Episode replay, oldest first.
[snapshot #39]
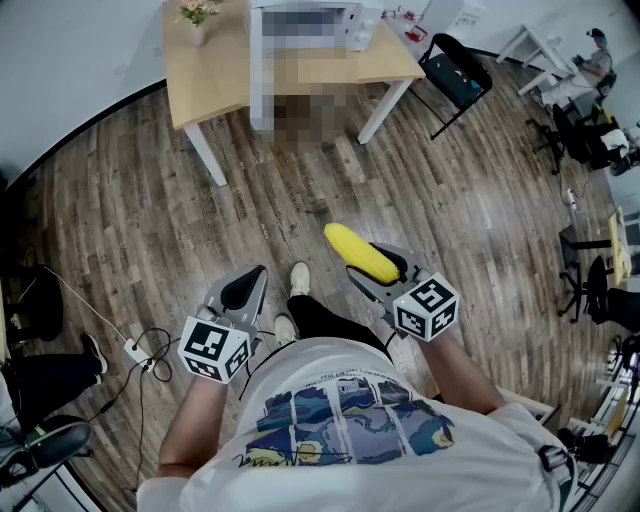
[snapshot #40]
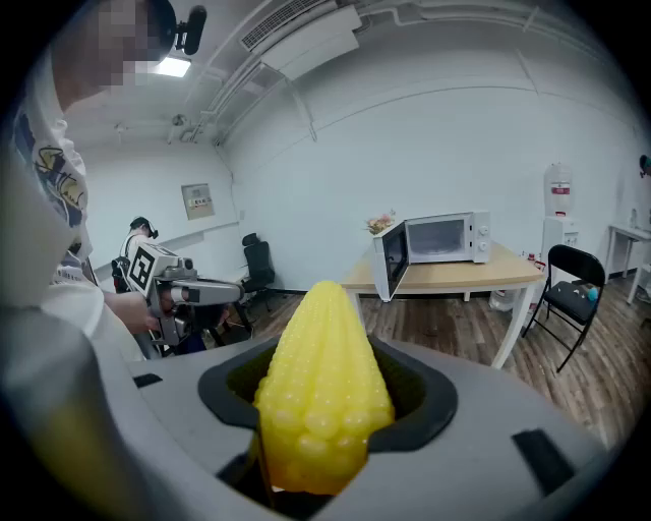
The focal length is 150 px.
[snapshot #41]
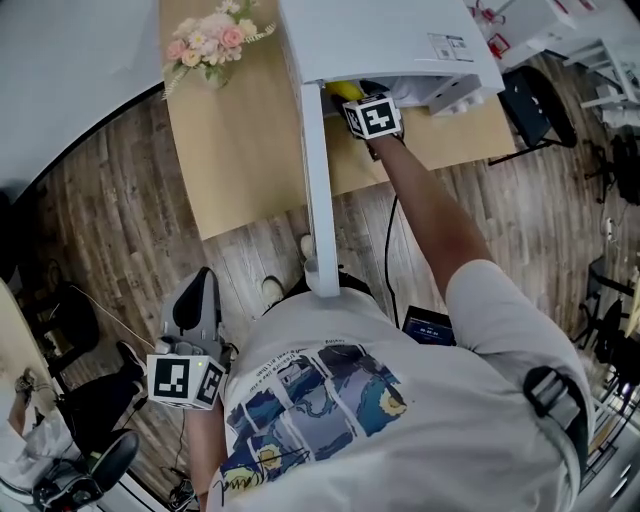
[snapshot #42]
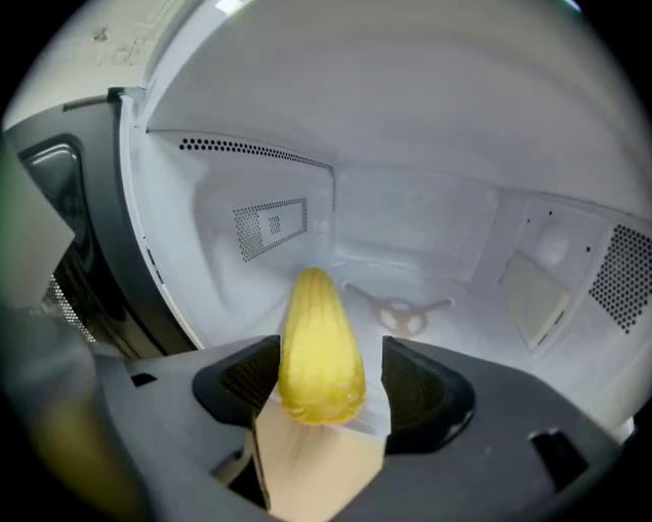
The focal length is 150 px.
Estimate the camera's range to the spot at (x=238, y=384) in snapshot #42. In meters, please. 0.05 m.
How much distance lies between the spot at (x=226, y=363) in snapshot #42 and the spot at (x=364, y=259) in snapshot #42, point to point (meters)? 0.29 m.
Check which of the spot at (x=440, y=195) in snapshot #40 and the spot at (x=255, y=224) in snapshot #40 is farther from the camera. The spot at (x=255, y=224) in snapshot #40.
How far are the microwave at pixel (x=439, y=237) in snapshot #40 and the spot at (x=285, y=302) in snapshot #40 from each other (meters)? 2.22 m.
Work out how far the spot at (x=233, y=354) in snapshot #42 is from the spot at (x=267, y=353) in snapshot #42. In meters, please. 0.02 m.
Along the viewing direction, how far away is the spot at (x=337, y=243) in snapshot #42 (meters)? 0.32 m.
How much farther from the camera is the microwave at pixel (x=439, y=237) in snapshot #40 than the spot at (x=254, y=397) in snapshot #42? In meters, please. 0.60 m.
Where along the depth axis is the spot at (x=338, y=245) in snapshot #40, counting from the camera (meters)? 1.84 m.
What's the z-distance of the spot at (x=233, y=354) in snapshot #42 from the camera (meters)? 0.06 m.
